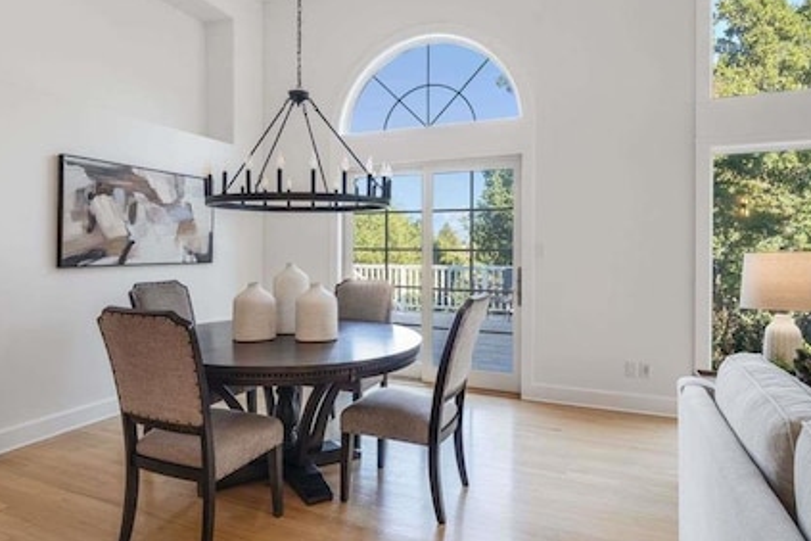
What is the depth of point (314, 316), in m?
2.900
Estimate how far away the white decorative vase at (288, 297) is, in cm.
321.7
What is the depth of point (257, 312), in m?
2.945
